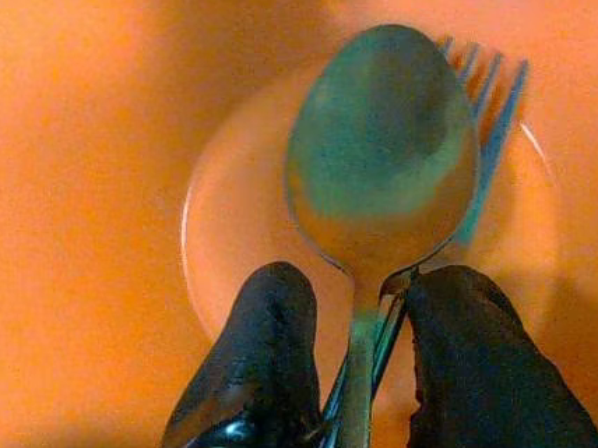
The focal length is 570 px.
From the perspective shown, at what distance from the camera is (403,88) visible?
12.0 centimetres

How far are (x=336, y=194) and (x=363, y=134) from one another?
14 mm

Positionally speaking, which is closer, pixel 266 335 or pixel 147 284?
pixel 266 335

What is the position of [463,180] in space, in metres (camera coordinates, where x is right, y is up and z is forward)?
(0.033, 0.009, 0.115)

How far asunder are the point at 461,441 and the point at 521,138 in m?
0.081

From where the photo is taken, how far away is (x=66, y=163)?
0.441 ft

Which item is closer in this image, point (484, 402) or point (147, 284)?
point (484, 402)

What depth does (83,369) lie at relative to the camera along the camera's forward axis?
12.4 cm

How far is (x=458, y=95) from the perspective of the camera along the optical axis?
0.119m

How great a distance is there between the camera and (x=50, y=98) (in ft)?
0.436

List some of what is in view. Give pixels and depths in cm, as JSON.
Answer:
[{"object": "spoon", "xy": [375, 157], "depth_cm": 11.6}, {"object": "fork", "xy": [489, 94], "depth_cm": 12.6}]

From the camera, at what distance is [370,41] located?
0.406 ft

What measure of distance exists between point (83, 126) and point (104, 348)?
51mm

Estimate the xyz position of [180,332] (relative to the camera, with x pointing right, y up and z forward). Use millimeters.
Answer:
(-28, -26, 136)

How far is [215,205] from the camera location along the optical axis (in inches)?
5.57

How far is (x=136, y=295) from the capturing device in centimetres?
13.3

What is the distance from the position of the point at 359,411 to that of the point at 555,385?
29mm

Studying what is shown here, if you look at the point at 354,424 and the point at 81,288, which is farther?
the point at 81,288
